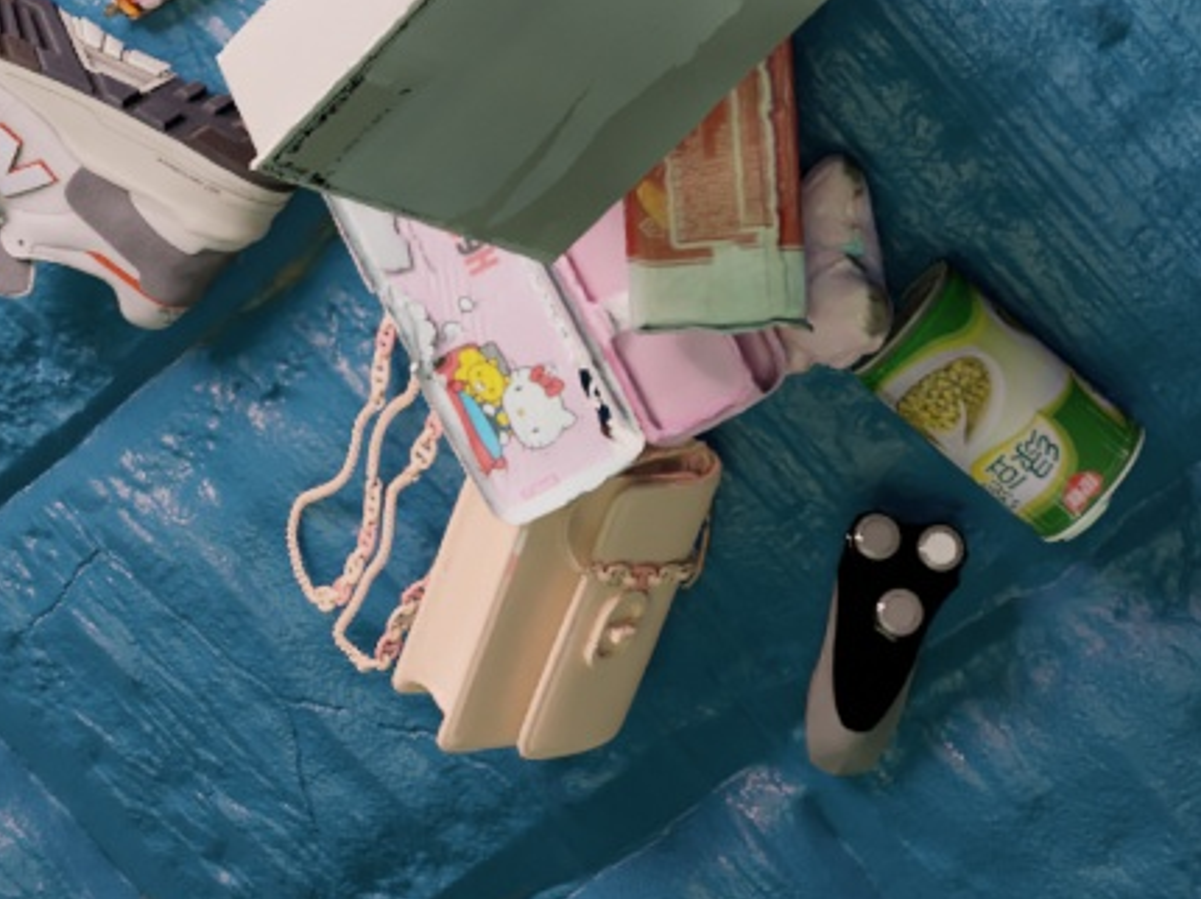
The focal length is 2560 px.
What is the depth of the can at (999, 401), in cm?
114.5
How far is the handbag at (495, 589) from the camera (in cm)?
122.1
